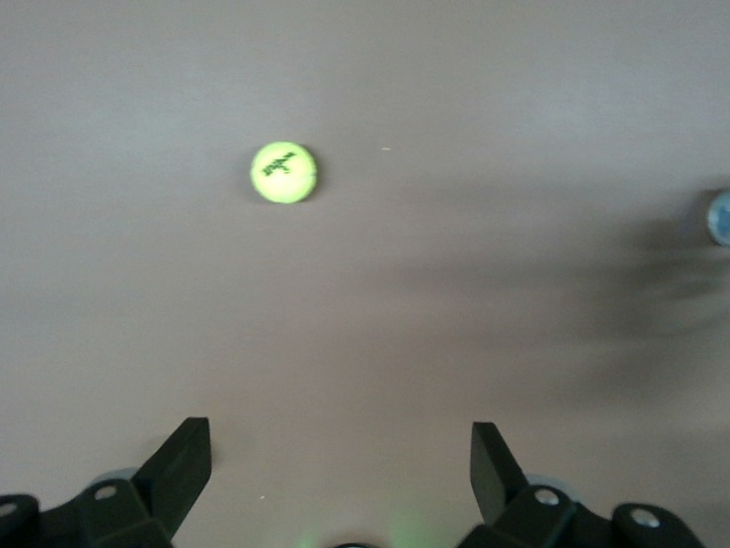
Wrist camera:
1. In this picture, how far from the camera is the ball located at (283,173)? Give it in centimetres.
48.1 cm
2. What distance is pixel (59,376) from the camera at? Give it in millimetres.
593 mm
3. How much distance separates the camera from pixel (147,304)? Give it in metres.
0.573 m
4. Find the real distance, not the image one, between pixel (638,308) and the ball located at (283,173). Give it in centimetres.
50.5 cm
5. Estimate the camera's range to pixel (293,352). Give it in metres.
0.598 m
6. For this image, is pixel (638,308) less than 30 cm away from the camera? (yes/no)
no
